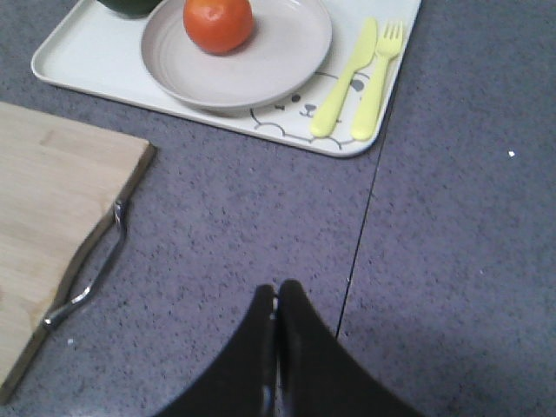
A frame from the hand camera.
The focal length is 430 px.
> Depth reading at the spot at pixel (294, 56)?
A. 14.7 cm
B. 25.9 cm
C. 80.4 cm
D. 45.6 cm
D. 45.6 cm
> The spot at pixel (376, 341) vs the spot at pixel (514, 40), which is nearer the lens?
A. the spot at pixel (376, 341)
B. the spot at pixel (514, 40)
A. the spot at pixel (376, 341)
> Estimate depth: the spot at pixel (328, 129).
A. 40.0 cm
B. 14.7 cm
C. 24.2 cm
A. 40.0 cm
